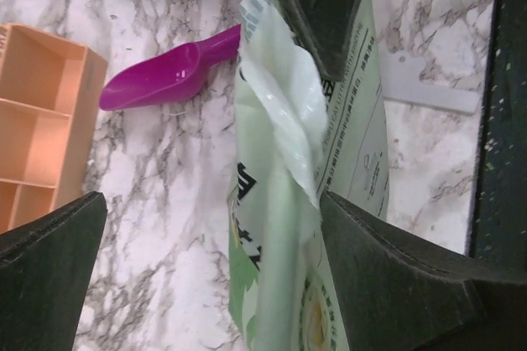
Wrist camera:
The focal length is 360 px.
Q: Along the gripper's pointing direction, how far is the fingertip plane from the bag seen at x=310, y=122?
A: 1.7 cm ahead.
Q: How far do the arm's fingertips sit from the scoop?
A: 28.4 cm away.
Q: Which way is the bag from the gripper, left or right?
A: The answer is right.
